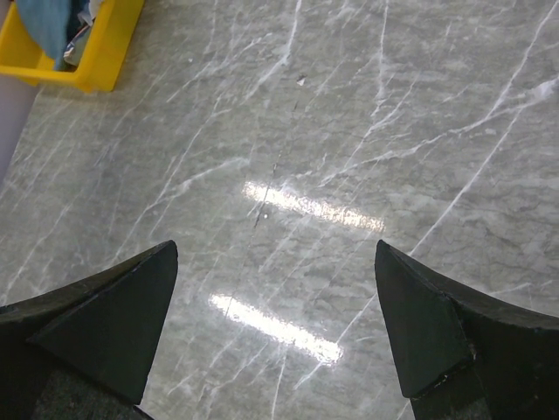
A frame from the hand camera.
The surface at (x=283, y=361) and the table at (x=367, y=131) sit about 24.5 cm from each other.
Looking through the camera, the table at (x=367, y=131) is about 35.1 cm away.
The range from the camera to the surface at (x=417, y=331) is 9.9 cm.
Measured from the camera, the surface at (x=314, y=237) is 35.0 cm away.
The surface at (x=175, y=110) is at a depth of 46.1 cm.
Looking through the camera, the surface at (x=283, y=361) is about 33.7 cm away.
From the viewpoint of this photo, the surface at (x=31, y=271) is 51.3 cm away.
